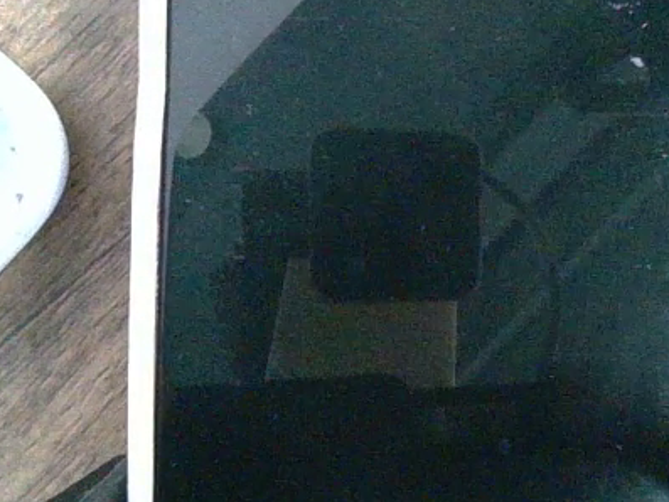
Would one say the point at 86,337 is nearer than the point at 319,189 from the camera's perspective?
No

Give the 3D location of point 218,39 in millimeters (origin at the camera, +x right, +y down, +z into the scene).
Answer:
(-14, -25, 80)

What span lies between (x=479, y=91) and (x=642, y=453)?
50 millimetres

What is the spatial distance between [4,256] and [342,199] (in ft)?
0.151

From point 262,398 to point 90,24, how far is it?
0.058 m

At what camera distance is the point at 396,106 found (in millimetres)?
80

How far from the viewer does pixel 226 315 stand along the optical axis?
82mm

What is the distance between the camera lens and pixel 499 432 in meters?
0.081

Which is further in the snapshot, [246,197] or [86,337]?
[86,337]

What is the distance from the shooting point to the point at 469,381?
81 millimetres

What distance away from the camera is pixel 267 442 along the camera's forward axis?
0.082 m

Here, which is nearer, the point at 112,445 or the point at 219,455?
the point at 219,455

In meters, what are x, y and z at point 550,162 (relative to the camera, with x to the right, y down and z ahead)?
(0.027, -0.011, 0.079)

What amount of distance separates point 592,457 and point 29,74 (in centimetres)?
9.2

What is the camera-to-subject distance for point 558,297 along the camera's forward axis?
3.14 inches

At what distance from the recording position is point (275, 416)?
0.082 metres

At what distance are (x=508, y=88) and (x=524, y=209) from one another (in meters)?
0.015

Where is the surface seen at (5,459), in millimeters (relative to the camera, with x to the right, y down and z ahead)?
(-47, 30, 102)

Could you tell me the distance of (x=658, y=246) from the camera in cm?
7.9

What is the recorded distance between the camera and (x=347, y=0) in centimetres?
7.9
